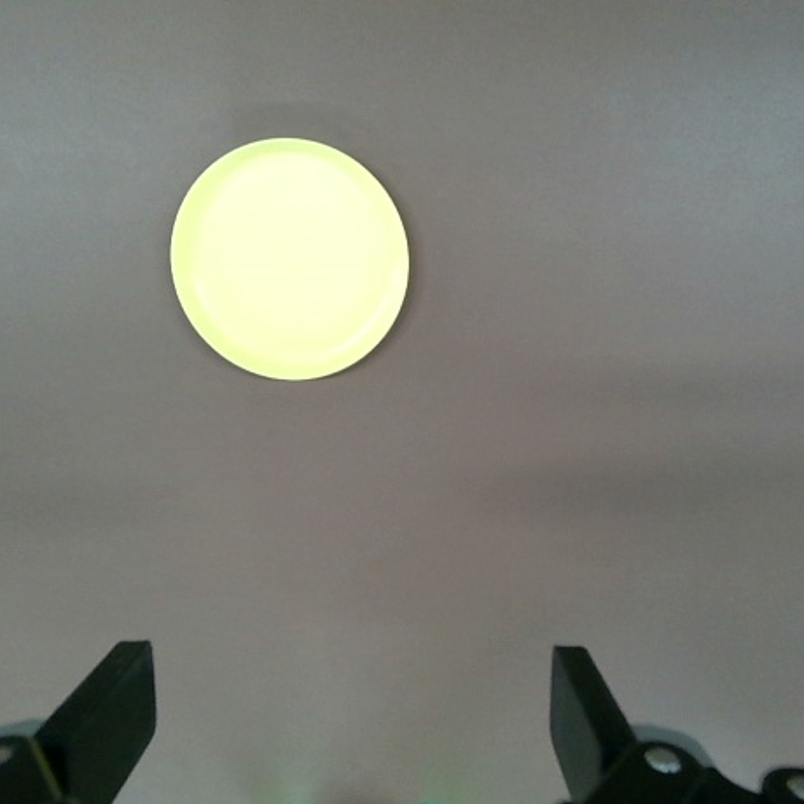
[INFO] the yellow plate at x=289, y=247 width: 18.6 centimeters.
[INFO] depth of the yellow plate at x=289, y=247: 53.9 centimeters.
